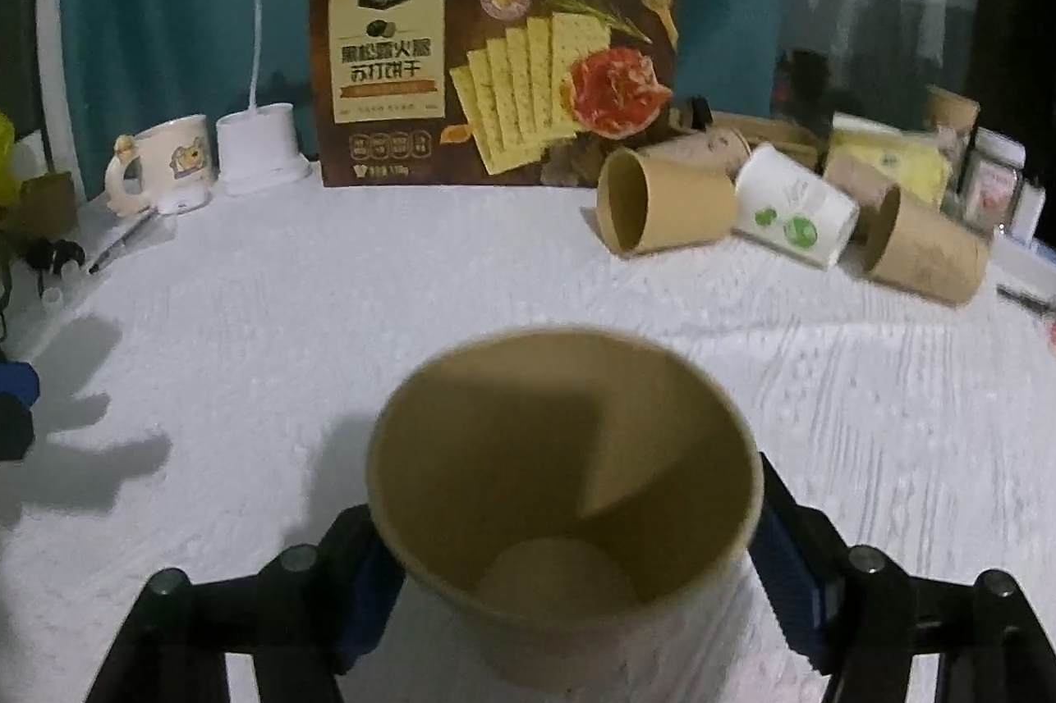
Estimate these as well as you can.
need width of the brown paper cup near (652, 204)
A rough figure will do. Tell me briefly.

2 inches, roughly.

Which is nearer to us in this shot, the brown paper cup near (652, 204) or the mug near (172, 152)? Answer in a sentence.

Pretty sure it's the brown paper cup.

Please identify which of the tan paper cup near (565, 482) and the white desk lamp is nearest the camera. Answer in a sentence.

That's the tan paper cup.

What is the real-world size of the brown paper cup near (652, 204) at its longest? A rough figure will do. Answer in a sentence.

It comes to about 4 inches.

